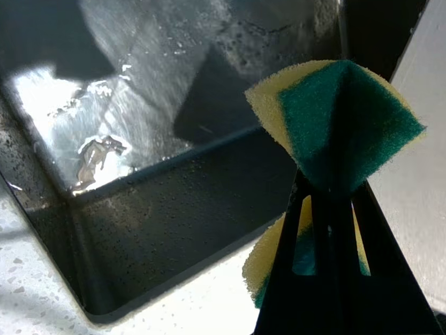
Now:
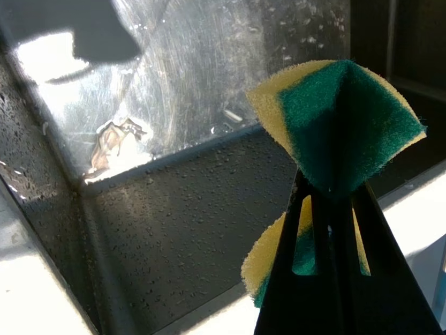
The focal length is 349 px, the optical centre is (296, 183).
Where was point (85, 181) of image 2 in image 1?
[73, 193]
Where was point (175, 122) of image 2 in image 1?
[151, 137]
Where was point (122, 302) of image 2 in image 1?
[102, 282]
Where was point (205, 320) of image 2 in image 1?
[173, 289]
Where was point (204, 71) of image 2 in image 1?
[174, 92]
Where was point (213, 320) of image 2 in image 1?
[180, 289]
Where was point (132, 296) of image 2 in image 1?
[111, 277]
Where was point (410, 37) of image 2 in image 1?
[362, 50]
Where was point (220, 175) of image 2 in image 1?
[194, 179]
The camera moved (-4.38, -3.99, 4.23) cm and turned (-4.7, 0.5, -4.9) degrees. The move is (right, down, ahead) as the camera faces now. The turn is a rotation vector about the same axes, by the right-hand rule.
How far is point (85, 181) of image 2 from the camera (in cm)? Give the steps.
Match in image 1: (73, 193)
Lens distortion: small
Corrected for the turn = (73, 193) rotated by (4.7, -0.5, 4.9) degrees = (69, 145)
Disparity in y = 145 - 181 = -36 px
Pixels from centre = 145 - 183 = -38 px
Depth = (focal length · move down - pixels from centre · move ahead) / disparity = (349 · (-3.99) - (-38) · 4.23) / (-36) = (-1392.51 - (-160.74)) / (-36) = -1231.77 / (-36) = 34.2 cm
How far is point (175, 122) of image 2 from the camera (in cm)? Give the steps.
Match in image 1: (151, 137)
Lens distortion: small
Corrected for the turn = (151, 137) rotated by (4.7, -0.5, 4.9) degrees = (151, 95)
Disparity in y = 95 - 122 = -27 px
Pixels from centre = 95 - 183 = -88 px
Depth = (focal length · move down - pixels from centre · move ahead) / disparity = (349 · (-3.99) - (-88) · 4.23) / (-27) = (-1392.51 - (-372.24)) / (-27) = -1020.27 / (-27) = 37.8 cm
